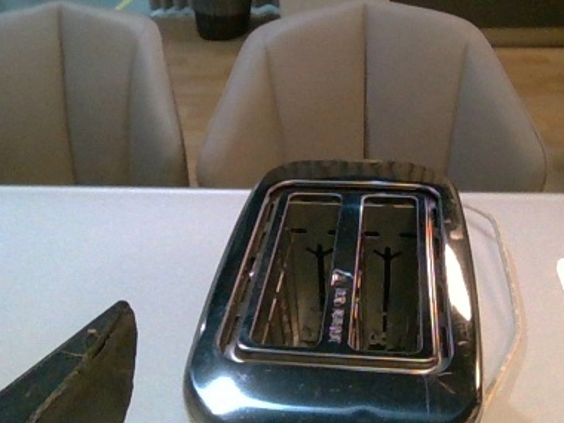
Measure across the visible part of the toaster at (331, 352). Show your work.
True span ≈ 14.5 cm
Opposite edges: (190, 352), (480, 352)
Span in the image = 480 - 190 = 290 px
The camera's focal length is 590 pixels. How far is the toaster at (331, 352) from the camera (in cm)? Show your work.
Distance from the camera = focal length × true span / span in the image = 590 × 14.5 / 290 = 29.5 cm
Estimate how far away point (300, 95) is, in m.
0.882
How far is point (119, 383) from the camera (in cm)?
9.2
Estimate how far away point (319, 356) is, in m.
0.291
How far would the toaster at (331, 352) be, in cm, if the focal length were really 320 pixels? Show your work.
Distance from the camera = focal length × true span / span in the image = 320 × 14.5 / 290 = 16.0 cm
